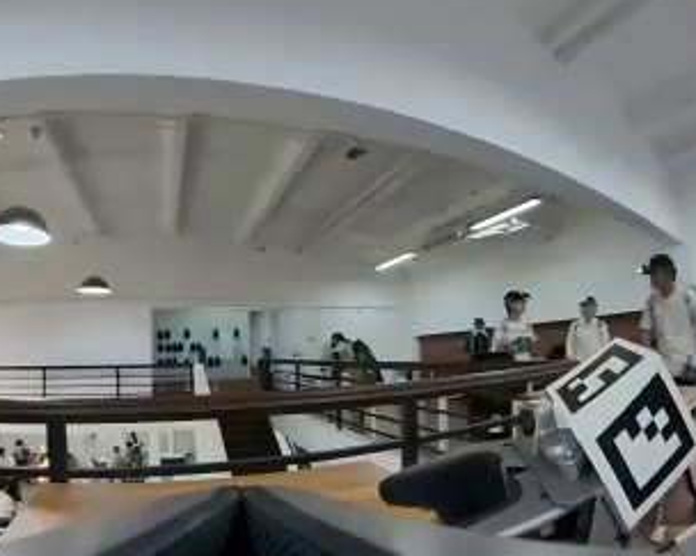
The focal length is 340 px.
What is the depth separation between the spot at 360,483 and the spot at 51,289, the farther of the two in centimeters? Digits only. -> 390
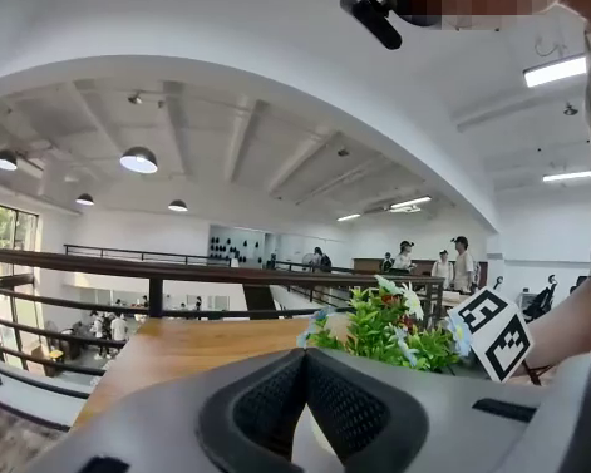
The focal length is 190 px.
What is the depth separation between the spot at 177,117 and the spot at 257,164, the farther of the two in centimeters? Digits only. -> 206
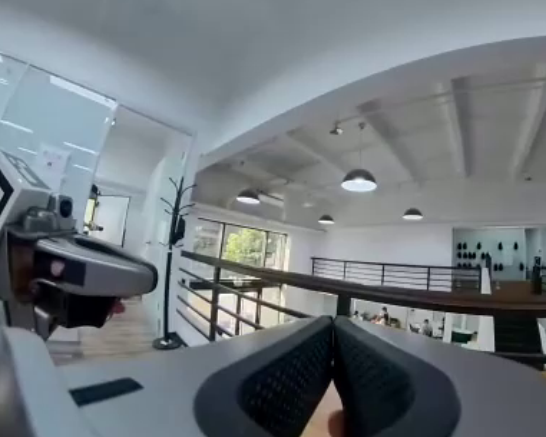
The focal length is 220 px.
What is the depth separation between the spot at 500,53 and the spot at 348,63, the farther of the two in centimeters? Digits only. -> 65
